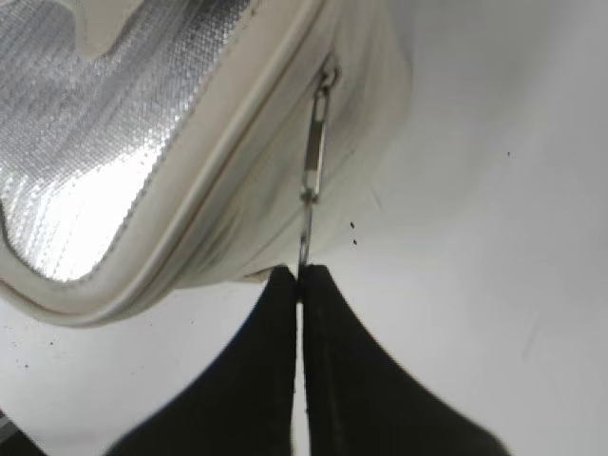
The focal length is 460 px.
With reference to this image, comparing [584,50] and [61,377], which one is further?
[61,377]

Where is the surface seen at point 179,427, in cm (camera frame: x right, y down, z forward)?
(-1.6, 2.8, 6.0)

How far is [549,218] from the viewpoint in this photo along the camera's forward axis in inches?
8.35

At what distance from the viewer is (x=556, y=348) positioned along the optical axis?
20.9 centimetres

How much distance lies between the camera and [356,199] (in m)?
0.240

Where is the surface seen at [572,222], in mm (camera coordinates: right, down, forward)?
(119, 5, 209)

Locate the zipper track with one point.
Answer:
(229, 161)

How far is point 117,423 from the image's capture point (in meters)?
0.280

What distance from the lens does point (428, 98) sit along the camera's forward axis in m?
0.231

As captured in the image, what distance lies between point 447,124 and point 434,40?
4.3 cm

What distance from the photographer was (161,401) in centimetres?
27.2

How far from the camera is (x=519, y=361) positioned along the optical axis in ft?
0.702

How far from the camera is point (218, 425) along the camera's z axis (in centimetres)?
6.1

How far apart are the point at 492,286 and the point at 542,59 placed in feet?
0.351

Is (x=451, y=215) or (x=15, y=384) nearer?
(x=451, y=215)

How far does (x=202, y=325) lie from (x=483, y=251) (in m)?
0.156

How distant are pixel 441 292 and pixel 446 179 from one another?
0.055m

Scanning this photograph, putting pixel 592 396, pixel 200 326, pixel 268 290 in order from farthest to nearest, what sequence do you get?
1. pixel 200 326
2. pixel 592 396
3. pixel 268 290
